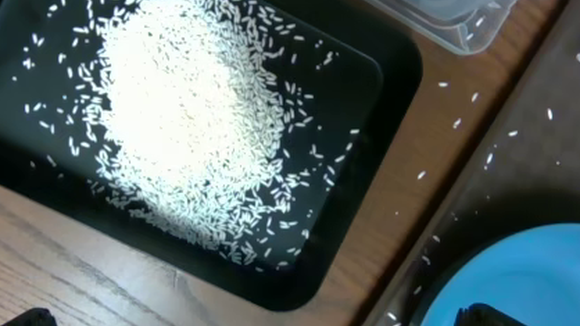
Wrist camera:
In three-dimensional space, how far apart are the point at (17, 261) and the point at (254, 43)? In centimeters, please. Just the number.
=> 21.4
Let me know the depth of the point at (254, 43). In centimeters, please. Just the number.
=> 30.1
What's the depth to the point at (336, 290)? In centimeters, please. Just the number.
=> 31.6
